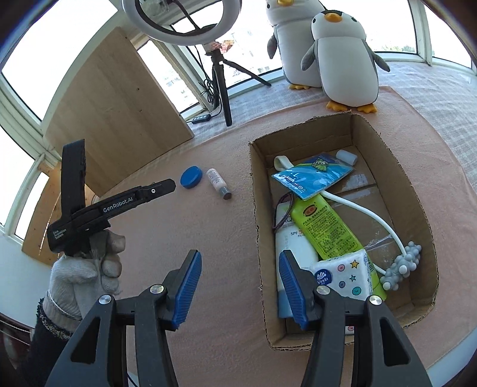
To find the cardboard box at pixel [380, 186] in a copy of this photo flipped top-to-bottom, should you look on the left or right?

Right.

Between the blue packet at pixel [317, 174] and the blue lid at pixel [191, 178], which would max() with key set to pixel x return, the blue lid at pixel [191, 178] or the blue packet at pixel [317, 174]?

The blue packet.

Would the blue packet at pixel [317, 174] sit on the right once the photo is rotated through 180 degrees?

No.

Suppose a depth sensor's output is colored so far things are bright and near things are dark. Which of the cream tube at pixel [216, 179] or the blue packet at pixel [317, 174] shows up brighter?

The cream tube.

Would you be wrong to say the small white roll at pixel [345, 156] is in neither the centre nor the left of the picture?

No.

